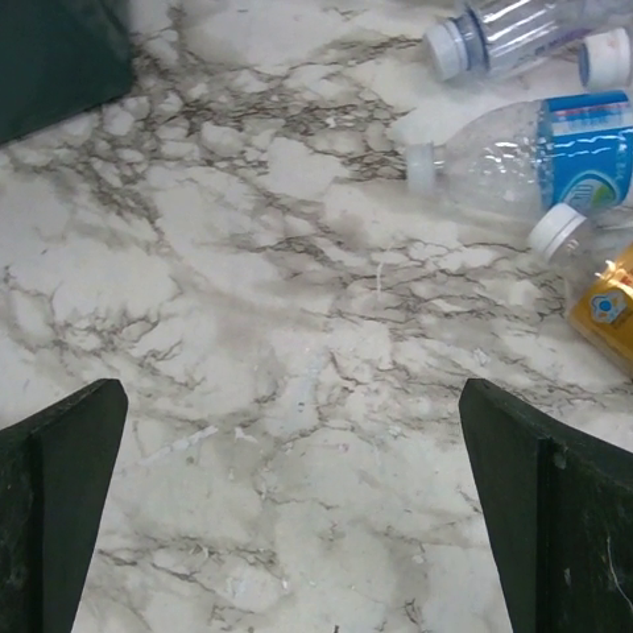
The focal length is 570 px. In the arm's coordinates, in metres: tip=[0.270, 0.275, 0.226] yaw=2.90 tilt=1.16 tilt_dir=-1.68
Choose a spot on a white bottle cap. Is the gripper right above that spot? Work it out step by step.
White bottle cap: pixel (604, 52)
Where the gripper would land: (401, 436)
Error right in the image ≈ 0.130 m
Error up in the image ≈ 0.204 m
Image right, in the arm's axes = (cos(yaw), sin(yaw)) = (cos(2.90), sin(2.90)) = (-0.971, 0.239)
Image up, in the arm's axes = (-sin(yaw), cos(yaw)) = (-0.239, -0.971)
Move = error right × image right + error up × image up = 0.130 × (-0.971, 0.239) + 0.204 × (-0.239, -0.971) = (-0.175, -0.167) m
Goal = tip + move = (0.270, 0.275) + (-0.175, -0.167) = (0.095, 0.108) m
Distance to move = √((-0.175)² + (-0.167)²) = 0.242 m
Lined up (within 0.02 m)? 0.242 ≥ 0.02, so no
